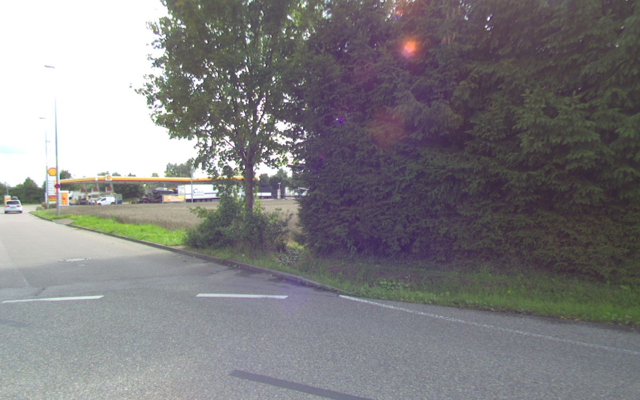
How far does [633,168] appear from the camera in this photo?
6.07 m

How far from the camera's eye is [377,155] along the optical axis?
27.7 feet

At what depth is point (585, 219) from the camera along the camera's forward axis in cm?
713

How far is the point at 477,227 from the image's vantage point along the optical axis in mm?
7915

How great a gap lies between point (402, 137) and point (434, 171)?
1.00 metres

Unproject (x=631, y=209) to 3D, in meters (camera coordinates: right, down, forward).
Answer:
(5.08, 0.15, 6.84)

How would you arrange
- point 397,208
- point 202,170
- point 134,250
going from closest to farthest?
point 397,208 < point 202,170 < point 134,250

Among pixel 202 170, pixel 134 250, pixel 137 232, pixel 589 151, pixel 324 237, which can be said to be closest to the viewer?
pixel 589 151

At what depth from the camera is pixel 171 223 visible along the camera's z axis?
58.1 feet

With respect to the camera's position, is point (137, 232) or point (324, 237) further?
point (137, 232)

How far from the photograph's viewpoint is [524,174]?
275 inches

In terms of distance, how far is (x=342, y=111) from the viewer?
8777mm

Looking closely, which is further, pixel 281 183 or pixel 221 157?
pixel 221 157

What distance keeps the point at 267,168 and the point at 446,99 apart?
208 inches

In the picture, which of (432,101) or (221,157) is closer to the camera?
(432,101)

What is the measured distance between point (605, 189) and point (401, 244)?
11.6ft

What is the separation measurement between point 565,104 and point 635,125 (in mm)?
1160

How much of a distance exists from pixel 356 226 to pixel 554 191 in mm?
3767

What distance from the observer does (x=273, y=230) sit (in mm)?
10441

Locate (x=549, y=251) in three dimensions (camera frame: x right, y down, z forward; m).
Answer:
(4.09, 0.89, 7.41)

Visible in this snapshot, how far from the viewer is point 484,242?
7.68 m

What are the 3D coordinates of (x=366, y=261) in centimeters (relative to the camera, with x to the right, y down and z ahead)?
(102, 132, 894)

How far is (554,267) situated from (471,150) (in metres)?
2.53
